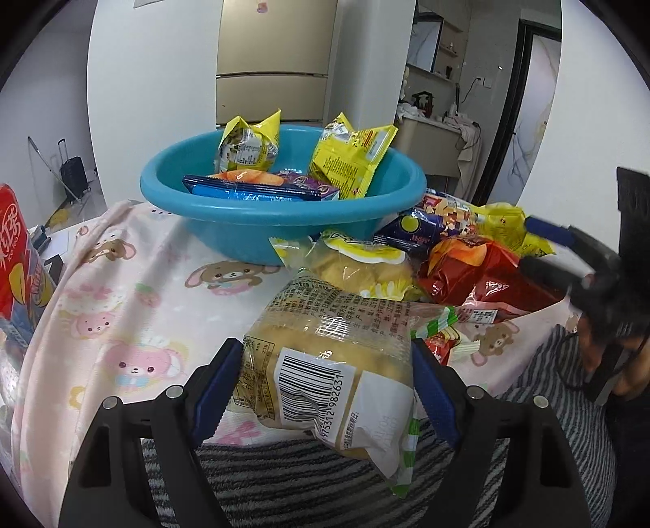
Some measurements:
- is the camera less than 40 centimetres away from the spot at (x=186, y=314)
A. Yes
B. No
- A
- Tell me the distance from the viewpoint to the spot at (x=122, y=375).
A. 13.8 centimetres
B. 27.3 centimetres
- A
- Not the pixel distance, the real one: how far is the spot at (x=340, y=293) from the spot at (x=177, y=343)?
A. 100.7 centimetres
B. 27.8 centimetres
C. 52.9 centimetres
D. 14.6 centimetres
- D
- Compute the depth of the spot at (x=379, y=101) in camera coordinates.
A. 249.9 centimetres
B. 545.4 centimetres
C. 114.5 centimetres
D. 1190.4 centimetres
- C
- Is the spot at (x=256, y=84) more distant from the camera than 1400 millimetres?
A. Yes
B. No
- B
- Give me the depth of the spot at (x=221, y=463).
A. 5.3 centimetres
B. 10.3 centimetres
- B
